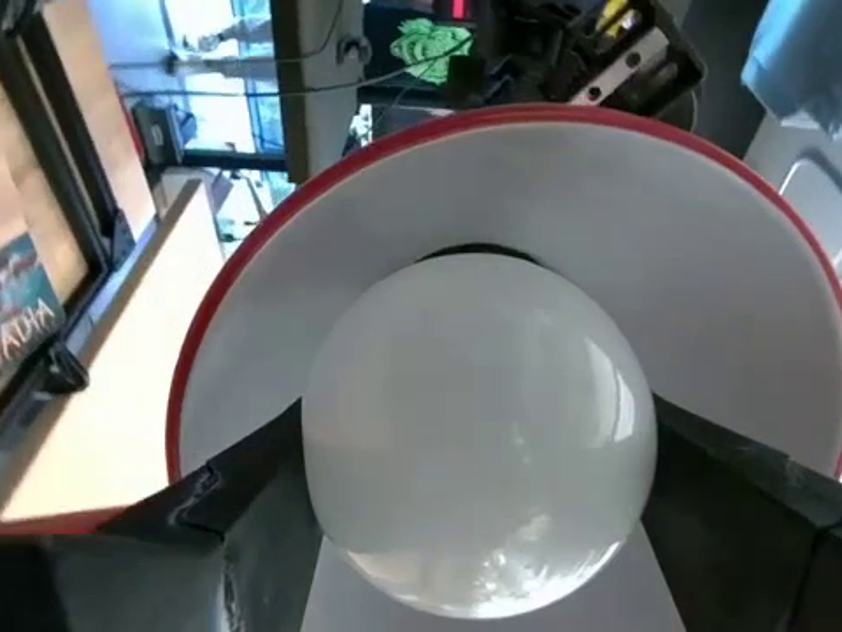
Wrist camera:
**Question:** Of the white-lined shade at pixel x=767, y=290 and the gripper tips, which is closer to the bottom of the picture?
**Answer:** the gripper tips

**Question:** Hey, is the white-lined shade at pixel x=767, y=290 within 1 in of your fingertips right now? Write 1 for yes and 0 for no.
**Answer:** 0

